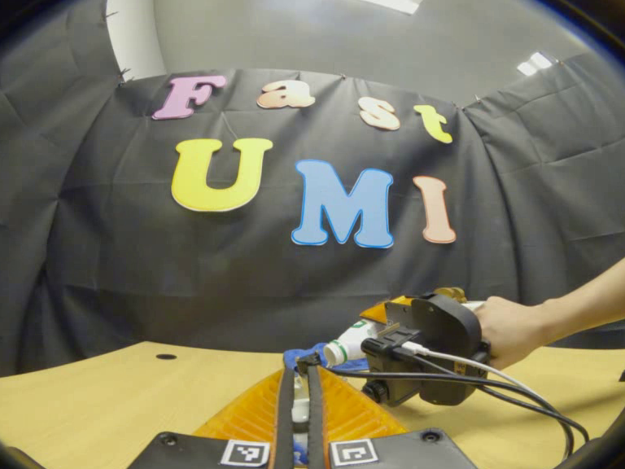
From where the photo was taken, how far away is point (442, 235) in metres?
0.90

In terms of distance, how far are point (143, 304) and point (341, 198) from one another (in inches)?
29.52

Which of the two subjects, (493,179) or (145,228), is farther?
(493,179)

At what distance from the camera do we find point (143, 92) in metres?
0.86

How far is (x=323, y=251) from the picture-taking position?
0.81m

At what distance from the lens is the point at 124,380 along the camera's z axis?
31.8 cm

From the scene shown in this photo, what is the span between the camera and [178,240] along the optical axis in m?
0.73

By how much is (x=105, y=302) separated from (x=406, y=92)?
173.6cm

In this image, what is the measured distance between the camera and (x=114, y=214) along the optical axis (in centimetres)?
68.8

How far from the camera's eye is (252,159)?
0.85 metres

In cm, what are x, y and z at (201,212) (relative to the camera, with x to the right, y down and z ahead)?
(-34.5, -8.5, 76.7)

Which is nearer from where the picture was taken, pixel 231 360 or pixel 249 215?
pixel 231 360

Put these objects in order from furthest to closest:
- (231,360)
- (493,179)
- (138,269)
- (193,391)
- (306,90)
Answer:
1. (306,90)
2. (493,179)
3. (138,269)
4. (231,360)
5. (193,391)

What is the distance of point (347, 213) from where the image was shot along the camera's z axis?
33.56 inches

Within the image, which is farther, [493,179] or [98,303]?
[493,179]

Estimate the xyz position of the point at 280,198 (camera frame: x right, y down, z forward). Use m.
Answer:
(-0.101, -0.132, 0.827)

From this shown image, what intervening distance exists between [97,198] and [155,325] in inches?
21.41

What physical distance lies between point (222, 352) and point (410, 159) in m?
1.04

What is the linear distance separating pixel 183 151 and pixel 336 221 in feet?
1.98

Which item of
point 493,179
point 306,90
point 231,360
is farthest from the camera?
point 306,90

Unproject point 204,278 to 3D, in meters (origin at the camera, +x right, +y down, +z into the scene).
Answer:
(-0.320, 0.142, 0.724)

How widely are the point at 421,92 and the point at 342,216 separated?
3.837 feet

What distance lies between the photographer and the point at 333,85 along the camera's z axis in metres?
1.11
